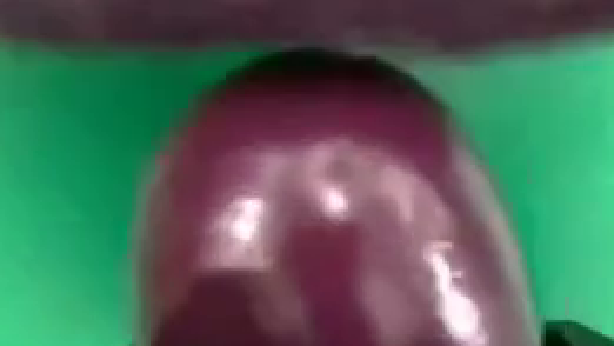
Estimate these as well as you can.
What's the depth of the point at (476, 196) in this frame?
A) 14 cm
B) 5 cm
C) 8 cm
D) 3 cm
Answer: C
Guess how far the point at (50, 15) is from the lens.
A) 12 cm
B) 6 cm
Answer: B
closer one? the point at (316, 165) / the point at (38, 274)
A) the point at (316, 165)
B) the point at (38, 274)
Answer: A
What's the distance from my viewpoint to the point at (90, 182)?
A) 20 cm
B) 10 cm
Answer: B
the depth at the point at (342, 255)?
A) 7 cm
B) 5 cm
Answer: A
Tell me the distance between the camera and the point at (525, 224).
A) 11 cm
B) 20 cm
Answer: A
